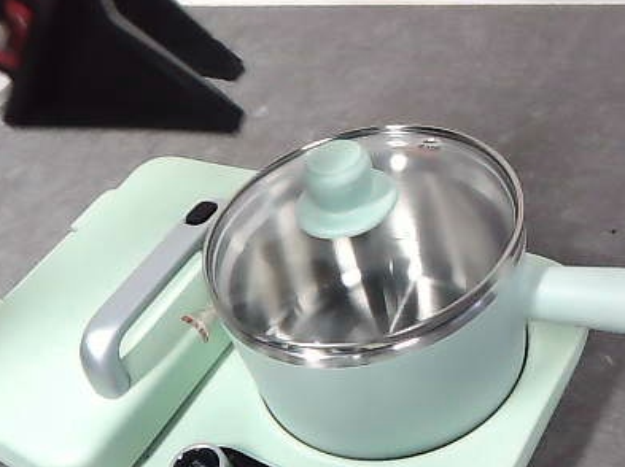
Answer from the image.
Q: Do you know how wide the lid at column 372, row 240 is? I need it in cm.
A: Best guess: 10.3cm.
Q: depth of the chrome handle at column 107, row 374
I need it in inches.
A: 15.6in or so.
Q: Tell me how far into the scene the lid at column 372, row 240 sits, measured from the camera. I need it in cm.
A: It's 34.9cm away.
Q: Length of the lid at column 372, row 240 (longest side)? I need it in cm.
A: close to 15.4cm
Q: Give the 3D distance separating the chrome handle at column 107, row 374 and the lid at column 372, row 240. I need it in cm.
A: That's roughly 16.2cm.
